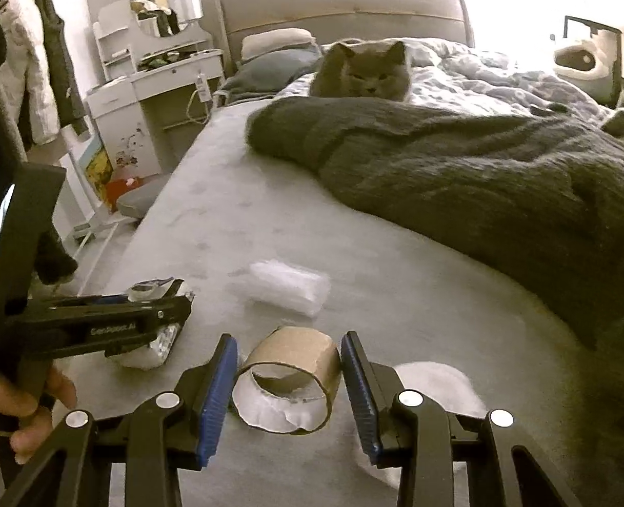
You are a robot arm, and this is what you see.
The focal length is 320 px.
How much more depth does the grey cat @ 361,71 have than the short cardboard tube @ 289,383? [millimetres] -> 282 mm.
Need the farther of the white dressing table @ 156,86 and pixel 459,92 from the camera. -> That's the white dressing table @ 156,86.
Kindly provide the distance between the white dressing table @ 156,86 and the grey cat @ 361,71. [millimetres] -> Somewhere around 1387 mm.
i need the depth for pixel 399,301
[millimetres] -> That's 237 mm.
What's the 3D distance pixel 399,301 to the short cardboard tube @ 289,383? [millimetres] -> About 137 mm.
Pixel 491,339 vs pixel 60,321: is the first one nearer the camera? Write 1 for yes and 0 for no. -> 0
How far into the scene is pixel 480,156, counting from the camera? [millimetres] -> Roughly 318 mm from the viewpoint.
